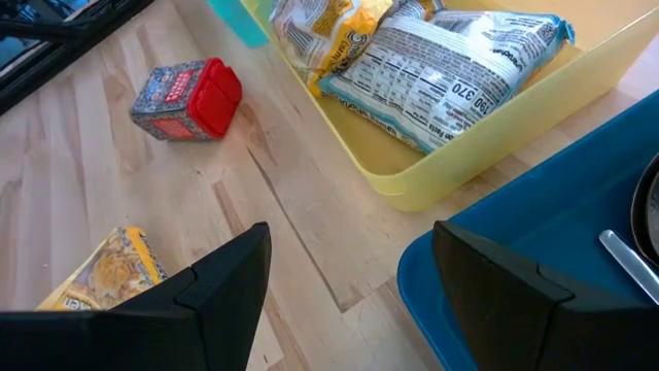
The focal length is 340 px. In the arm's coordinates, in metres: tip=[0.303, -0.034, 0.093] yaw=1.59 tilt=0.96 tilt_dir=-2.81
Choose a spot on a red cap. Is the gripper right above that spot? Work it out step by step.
Red cap: at (214, 95)
Going straight down, the gripper lands at: (389, 270)
Error right in the image ≈ -0.147 m
Error up in the image ≈ 0.179 m
Image right, in the arm's axes = (cos(yaw), sin(yaw)) = (cos(1.59), sin(1.59)) = (-0.019, 1.000)
Image up, in the arm's axes = (-sin(yaw), cos(yaw)) = (-1.000, -0.019)
Move = error right × image right + error up × image up = -0.147 × (-0.019, 1.000) + 0.179 × (-1.000, -0.019) = (-0.176, -0.150) m
New position = tip + move = (0.303, -0.034) + (-0.176, -0.150) = (0.127, -0.184) m
Distance to move = √((-0.176)² + (-0.150)²) = 0.231 m
Lined up (within 0.02 m)? 0.231 ≥ 0.02, so no
